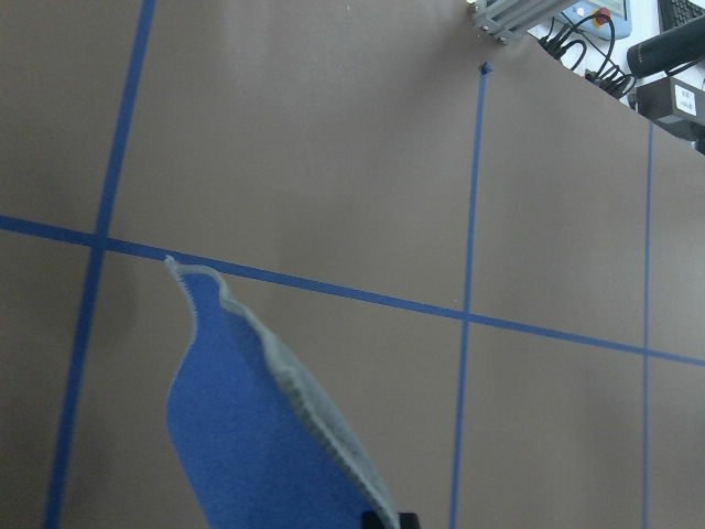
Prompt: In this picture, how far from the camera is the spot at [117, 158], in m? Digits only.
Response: 0.420

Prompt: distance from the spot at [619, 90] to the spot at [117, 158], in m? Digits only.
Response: 0.869

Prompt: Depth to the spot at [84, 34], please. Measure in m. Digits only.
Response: 0.413

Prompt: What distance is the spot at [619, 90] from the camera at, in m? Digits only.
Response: 0.920

